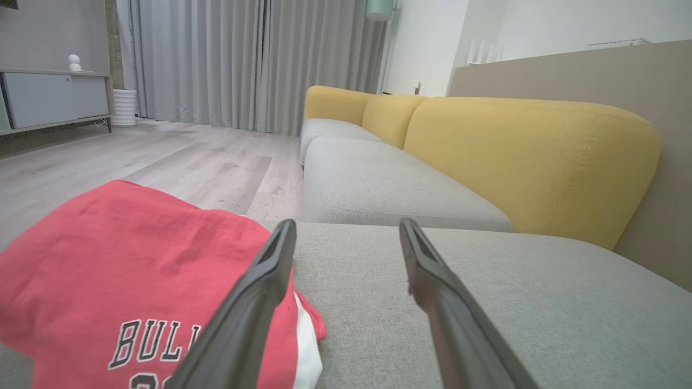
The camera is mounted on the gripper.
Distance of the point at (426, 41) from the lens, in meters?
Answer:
approx. 2.120 meters
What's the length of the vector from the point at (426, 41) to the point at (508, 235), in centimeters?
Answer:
approx. 215.7 centimeters
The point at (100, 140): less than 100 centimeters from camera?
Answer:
no
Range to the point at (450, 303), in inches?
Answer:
approx. 2.8 inches
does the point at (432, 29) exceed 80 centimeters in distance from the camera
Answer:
yes
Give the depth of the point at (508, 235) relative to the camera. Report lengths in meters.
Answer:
approx. 0.524 meters
